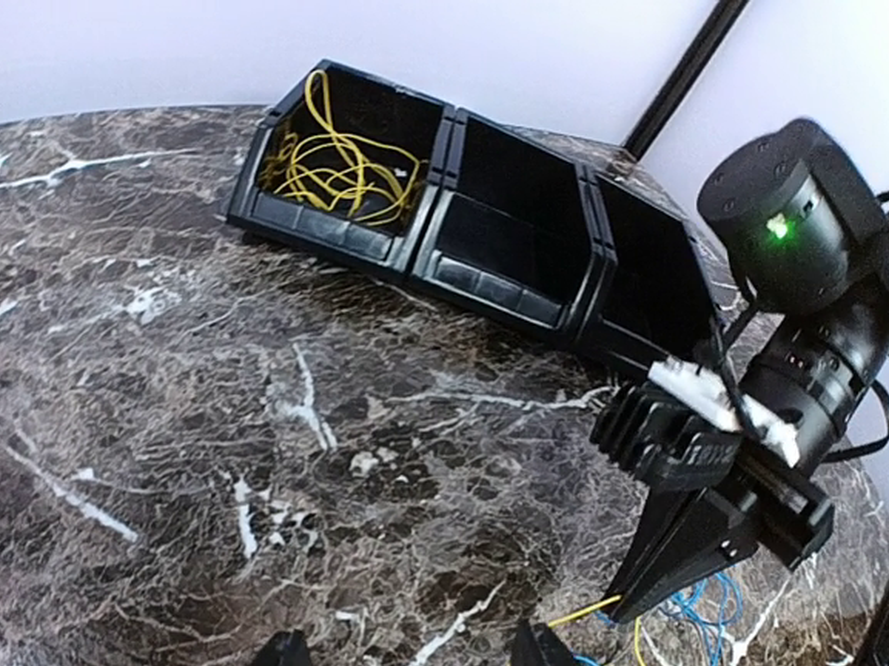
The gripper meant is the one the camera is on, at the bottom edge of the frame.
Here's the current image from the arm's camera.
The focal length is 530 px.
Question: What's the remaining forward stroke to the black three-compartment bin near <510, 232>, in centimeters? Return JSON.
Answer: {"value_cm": 40.1}

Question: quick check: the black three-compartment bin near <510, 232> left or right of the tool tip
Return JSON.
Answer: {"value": "right"}

